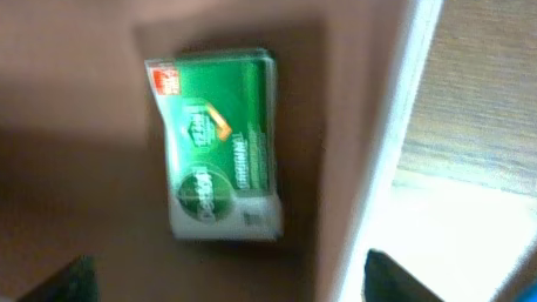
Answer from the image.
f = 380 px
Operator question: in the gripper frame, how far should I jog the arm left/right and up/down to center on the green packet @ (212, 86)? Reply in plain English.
In the gripper's frame, pointing the fingers straight at the green packet @ (212, 86) calls for a shift of 0.2 cm left and 2.2 cm up.
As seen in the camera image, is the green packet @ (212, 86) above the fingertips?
Yes.
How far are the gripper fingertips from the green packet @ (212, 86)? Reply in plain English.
The Euclidean distance from the gripper fingertips to the green packet @ (212, 86) is 9.0 cm.
